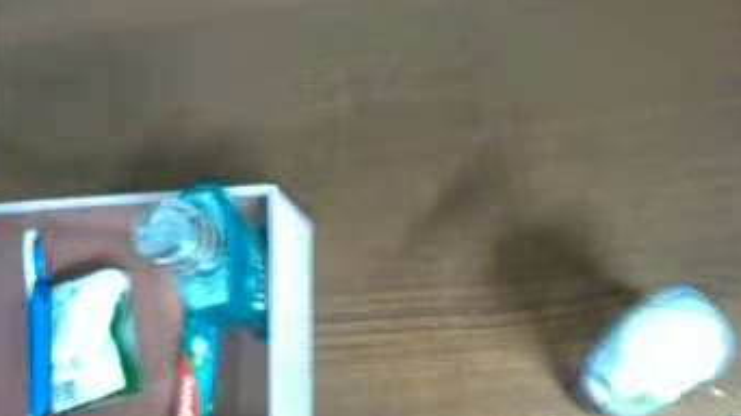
Edge to edge, the small bottle at <661, 352> spans 48 millimetres.
The teal-capped bottle at <193, 235> sits 323 millimetres from the camera.
From where the picture was taken, the small bottle at <661, 352> is about 306 millimetres away.
